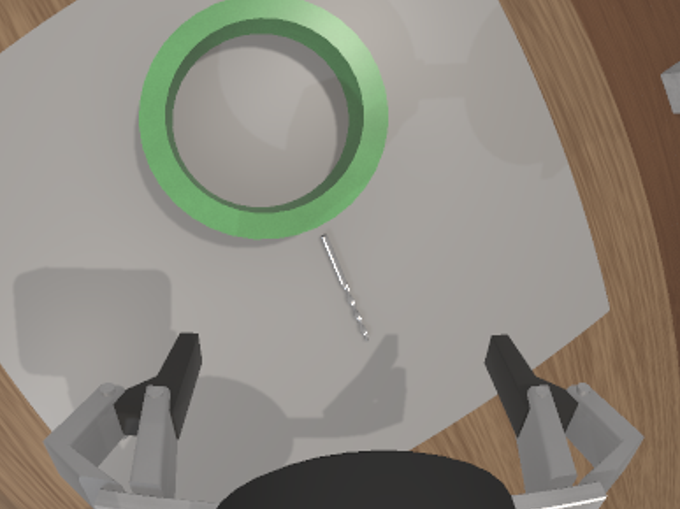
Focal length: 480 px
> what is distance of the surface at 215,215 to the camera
174 mm or so.
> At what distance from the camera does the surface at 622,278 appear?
Roughly 262 mm from the viewpoint.
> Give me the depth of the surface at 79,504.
211 mm, roughly.
